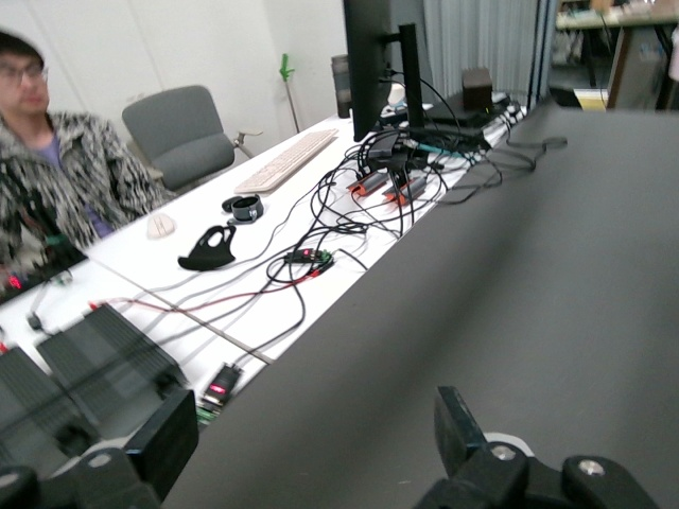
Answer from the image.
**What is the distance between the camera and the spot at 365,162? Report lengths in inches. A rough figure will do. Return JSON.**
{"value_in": 41}

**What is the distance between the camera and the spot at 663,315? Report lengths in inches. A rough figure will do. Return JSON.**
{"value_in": 22}

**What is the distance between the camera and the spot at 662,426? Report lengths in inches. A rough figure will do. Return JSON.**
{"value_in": 17}

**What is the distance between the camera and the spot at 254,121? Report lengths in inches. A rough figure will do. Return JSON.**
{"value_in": 99}

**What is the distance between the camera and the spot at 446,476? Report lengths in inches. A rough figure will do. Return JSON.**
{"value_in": 17}

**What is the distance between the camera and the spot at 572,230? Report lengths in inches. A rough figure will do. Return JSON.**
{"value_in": 29}

